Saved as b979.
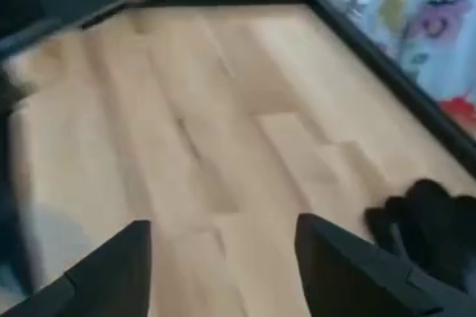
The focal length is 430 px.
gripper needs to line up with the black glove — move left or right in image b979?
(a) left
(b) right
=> (b) right
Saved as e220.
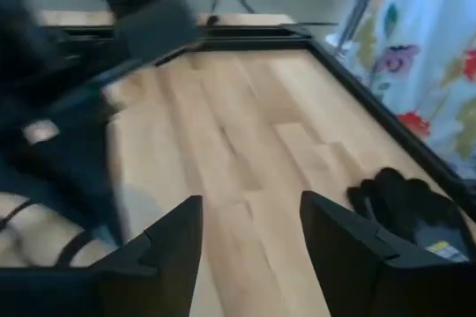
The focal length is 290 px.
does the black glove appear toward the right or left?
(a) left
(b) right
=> (b) right
